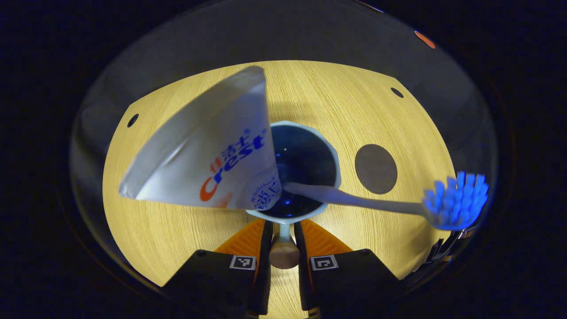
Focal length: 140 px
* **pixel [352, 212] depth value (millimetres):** 190
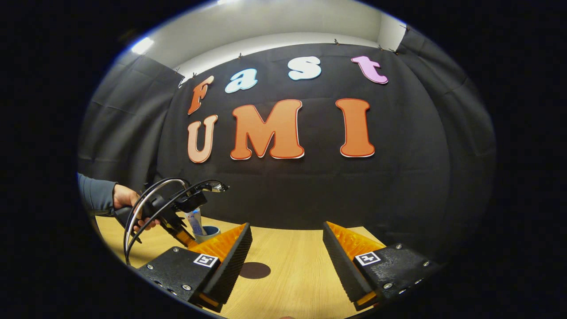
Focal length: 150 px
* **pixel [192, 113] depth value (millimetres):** 812
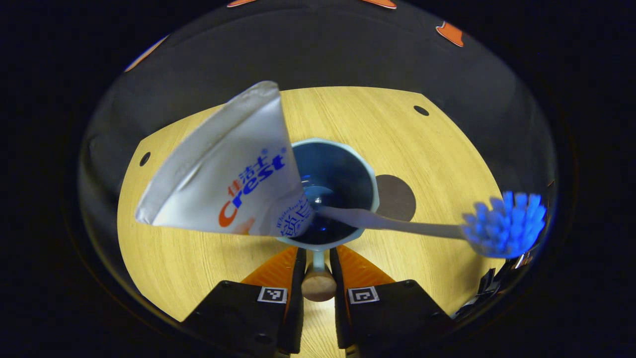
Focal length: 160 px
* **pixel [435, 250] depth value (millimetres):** 159
